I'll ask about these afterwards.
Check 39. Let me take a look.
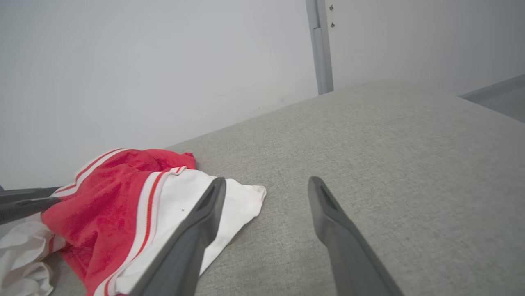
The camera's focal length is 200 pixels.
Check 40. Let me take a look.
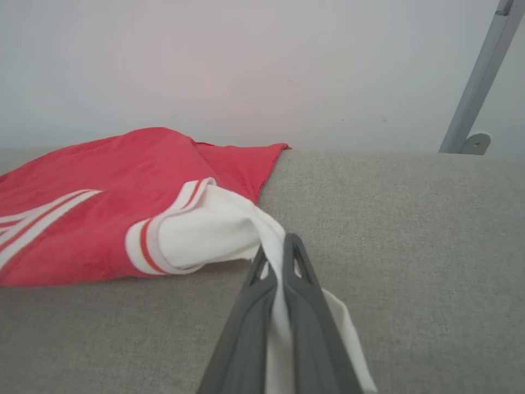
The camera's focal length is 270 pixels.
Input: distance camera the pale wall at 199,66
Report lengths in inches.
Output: 14.9
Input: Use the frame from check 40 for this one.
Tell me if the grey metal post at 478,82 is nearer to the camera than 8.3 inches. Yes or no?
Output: No
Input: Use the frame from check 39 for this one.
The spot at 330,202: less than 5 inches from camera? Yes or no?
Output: Yes
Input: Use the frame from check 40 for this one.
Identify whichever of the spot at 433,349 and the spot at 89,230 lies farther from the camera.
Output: spot at 89,230
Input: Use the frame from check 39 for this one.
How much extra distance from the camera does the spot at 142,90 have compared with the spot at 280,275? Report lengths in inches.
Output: 12.2
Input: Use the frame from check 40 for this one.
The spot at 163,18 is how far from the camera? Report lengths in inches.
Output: 13.4
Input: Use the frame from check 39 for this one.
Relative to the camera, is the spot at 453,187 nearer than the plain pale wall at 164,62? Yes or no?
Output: Yes
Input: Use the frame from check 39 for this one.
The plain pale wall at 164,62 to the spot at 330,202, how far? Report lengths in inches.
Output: 18.5
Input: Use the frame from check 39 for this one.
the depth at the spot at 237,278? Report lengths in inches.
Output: 5.8
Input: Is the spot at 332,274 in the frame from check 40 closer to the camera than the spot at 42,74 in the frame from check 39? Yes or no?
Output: Yes
